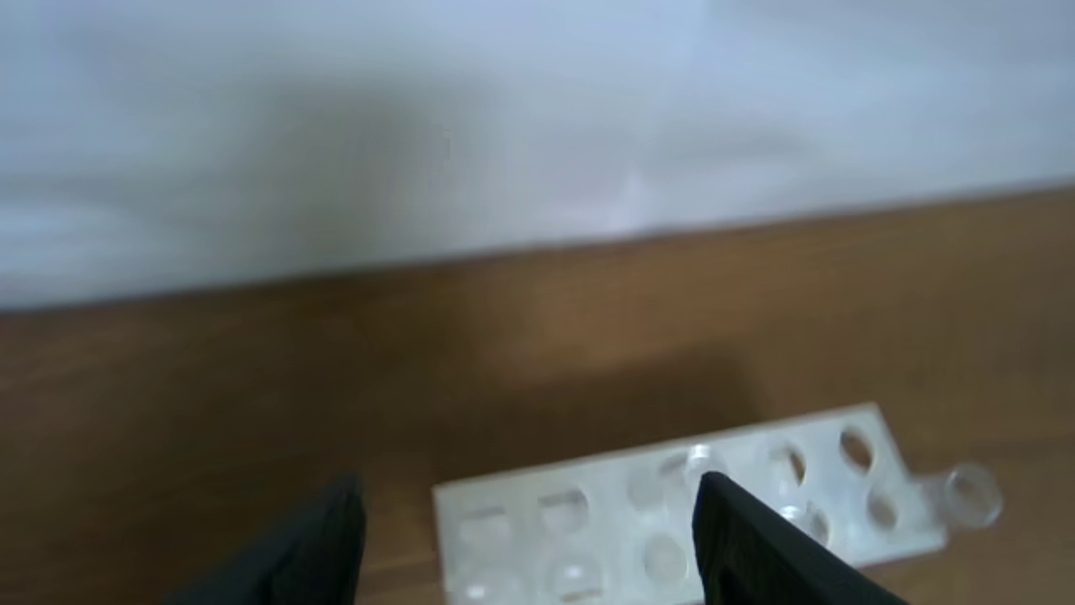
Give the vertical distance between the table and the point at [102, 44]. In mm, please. 161 millimetres
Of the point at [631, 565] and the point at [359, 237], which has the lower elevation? the point at [359, 237]
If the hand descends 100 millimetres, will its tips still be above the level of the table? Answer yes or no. yes
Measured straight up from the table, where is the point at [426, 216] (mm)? 41 millimetres
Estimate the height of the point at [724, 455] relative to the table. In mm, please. 91 millimetres
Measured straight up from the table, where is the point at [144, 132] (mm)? 120 millimetres
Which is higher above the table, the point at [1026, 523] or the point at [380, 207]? the point at [380, 207]
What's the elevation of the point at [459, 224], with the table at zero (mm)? 30 millimetres
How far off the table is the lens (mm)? 294 millimetres
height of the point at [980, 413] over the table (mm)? 0 millimetres
